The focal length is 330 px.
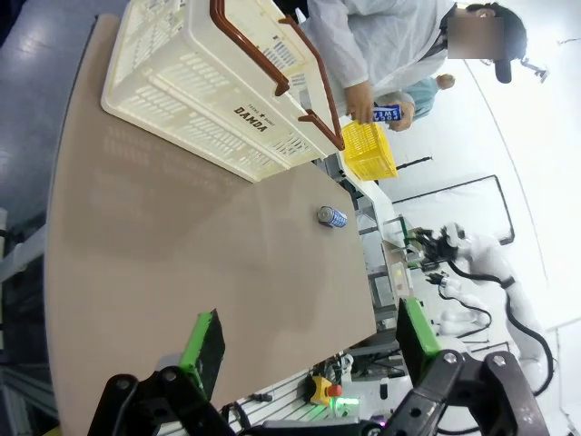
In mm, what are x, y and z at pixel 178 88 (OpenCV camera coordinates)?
(-140, -166, 366)

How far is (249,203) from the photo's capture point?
653mm

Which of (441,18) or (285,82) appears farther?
(441,18)

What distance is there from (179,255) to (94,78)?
11.07 inches

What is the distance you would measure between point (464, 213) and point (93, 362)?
382.2 centimetres

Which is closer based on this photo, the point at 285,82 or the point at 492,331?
the point at 285,82

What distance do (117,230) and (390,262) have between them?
2.669 metres

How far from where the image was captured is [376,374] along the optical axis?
279.6 cm

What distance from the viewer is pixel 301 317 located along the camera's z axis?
2.372 ft

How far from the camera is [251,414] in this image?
67.1cm

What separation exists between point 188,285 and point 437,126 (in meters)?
3.883

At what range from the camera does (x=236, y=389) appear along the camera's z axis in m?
0.469

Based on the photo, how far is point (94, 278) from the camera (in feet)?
1.040

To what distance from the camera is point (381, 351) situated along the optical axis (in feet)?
8.430

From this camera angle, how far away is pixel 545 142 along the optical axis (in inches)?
113.42

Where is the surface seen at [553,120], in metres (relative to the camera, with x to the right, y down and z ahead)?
(3.027, -1.194, 2.814)

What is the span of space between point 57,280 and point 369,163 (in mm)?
1459

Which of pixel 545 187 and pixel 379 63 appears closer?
pixel 379 63

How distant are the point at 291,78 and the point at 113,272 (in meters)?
0.561

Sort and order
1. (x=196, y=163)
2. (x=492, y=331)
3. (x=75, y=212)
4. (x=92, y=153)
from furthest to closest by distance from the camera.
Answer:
(x=492, y=331)
(x=196, y=163)
(x=92, y=153)
(x=75, y=212)

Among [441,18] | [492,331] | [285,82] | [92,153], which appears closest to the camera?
[92,153]

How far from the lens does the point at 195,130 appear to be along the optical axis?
0.461m

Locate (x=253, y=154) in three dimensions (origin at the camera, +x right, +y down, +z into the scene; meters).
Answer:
(-0.068, -0.121, 0.571)
